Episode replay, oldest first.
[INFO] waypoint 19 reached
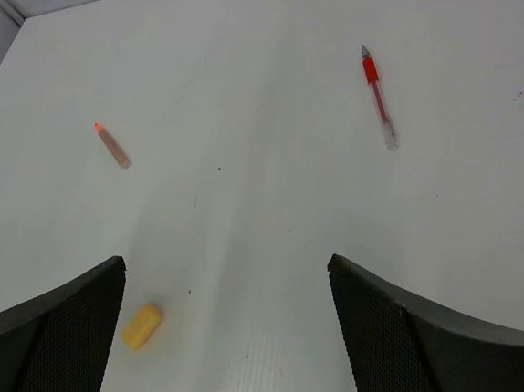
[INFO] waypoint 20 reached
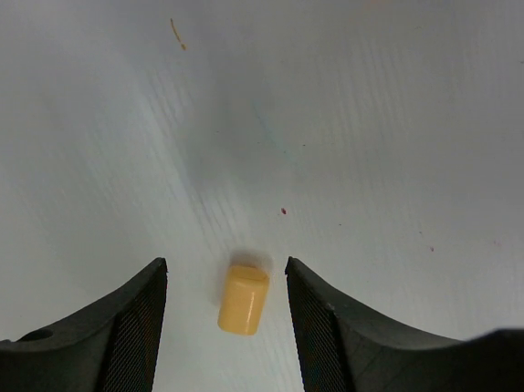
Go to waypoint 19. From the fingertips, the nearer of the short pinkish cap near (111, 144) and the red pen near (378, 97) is the red pen.
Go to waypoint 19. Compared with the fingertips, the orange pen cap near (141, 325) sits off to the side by 3 inches to the left.
